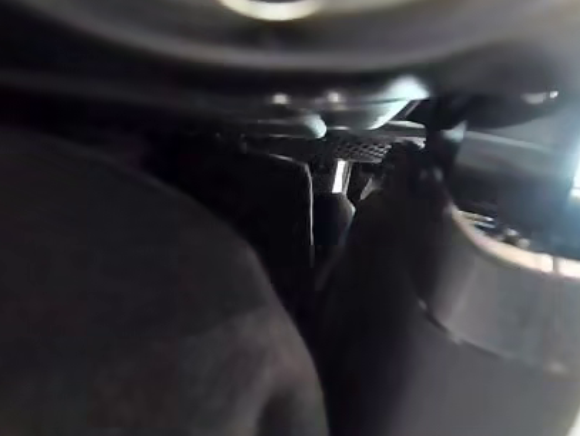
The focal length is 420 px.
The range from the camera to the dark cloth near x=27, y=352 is 49 millimetres.
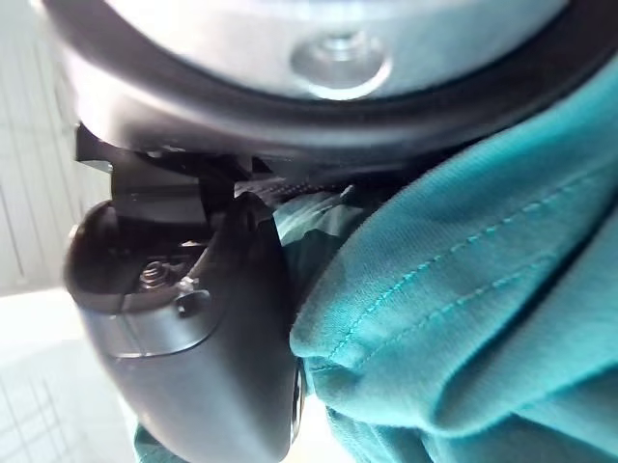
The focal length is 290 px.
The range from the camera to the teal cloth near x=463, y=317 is 52 millimetres.
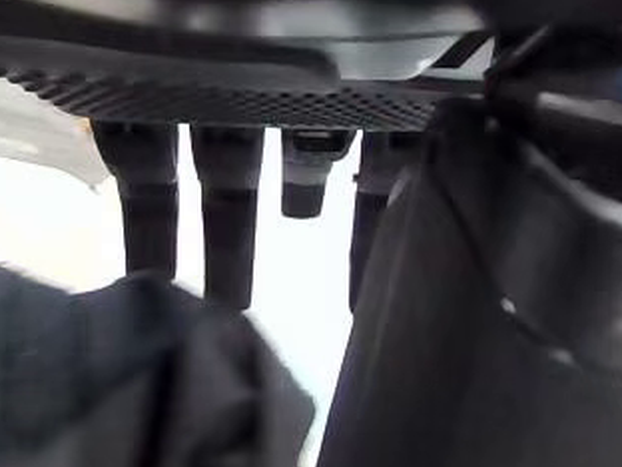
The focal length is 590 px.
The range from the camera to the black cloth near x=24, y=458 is 81 millimetres.
